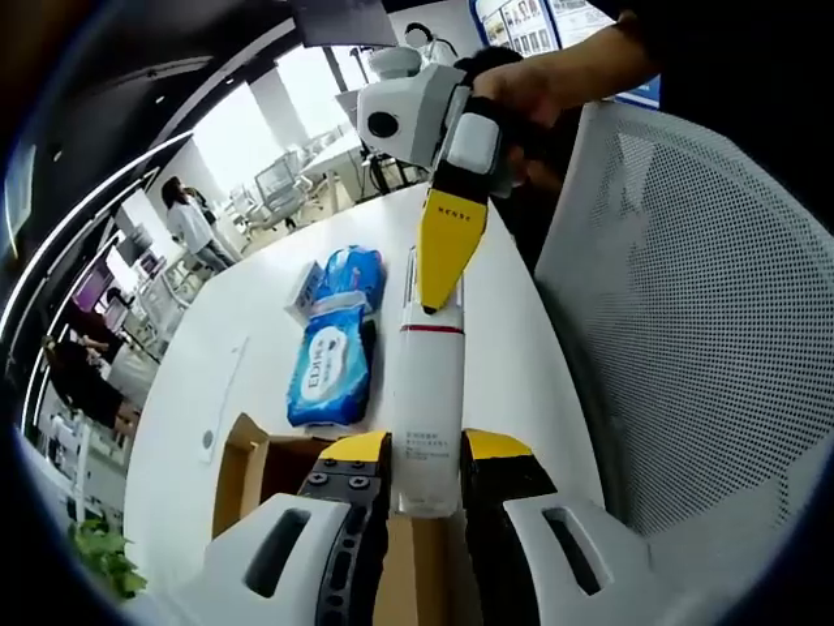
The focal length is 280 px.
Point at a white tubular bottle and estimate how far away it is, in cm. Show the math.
Location: (430, 372)
Edges: (394, 383), (463, 385)
Size in the image = √((463 - 394)² + (385 - 383)²) = 69 px
Real size ≈ 2.9 cm
Depth = focal length · real size / size in the image = 280 · 2.9 / 69 = 11.8 cm
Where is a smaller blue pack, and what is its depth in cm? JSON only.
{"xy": [331, 377], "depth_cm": 31.5}
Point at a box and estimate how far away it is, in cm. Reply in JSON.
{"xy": [262, 466], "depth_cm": 20.1}
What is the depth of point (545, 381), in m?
0.275
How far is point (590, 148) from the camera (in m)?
0.219
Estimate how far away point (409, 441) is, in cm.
10.2
